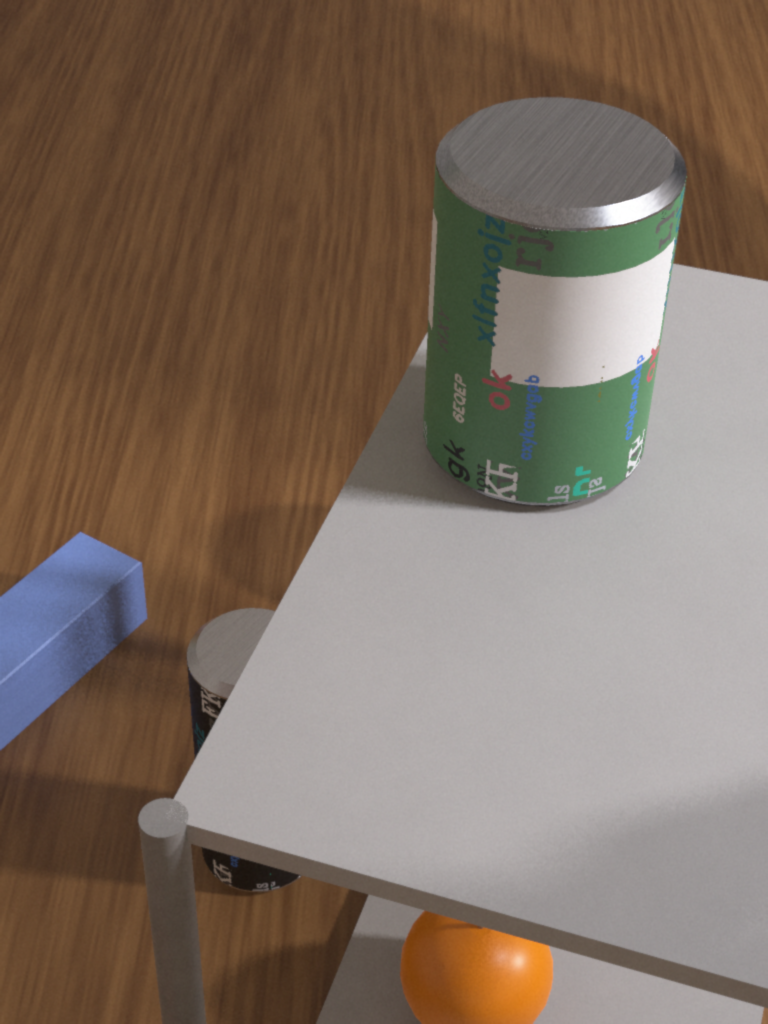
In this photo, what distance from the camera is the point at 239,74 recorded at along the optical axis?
4.482 ft

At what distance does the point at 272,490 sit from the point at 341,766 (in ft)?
1.718

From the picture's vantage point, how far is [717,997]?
0.716 metres

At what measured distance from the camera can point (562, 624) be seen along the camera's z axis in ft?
1.649

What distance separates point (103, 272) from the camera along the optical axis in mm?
1142

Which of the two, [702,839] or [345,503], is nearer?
[702,839]

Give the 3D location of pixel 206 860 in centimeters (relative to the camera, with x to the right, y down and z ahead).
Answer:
(-8.0, 15.8, 76.4)

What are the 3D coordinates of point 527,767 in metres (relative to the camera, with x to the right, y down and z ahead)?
(0.039, 0.070, 0.460)

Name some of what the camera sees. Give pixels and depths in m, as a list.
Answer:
- can [548, 296]: 0.486 m

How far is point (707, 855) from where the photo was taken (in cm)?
43.9

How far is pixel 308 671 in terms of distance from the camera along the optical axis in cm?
48.6

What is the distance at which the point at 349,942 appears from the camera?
733mm

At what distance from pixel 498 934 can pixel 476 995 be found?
25 mm

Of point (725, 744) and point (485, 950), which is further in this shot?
point (485, 950)

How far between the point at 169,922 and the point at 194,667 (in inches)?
8.94

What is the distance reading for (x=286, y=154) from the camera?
126.9cm

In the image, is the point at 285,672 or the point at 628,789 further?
the point at 285,672

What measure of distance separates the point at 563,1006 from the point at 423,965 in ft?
0.256
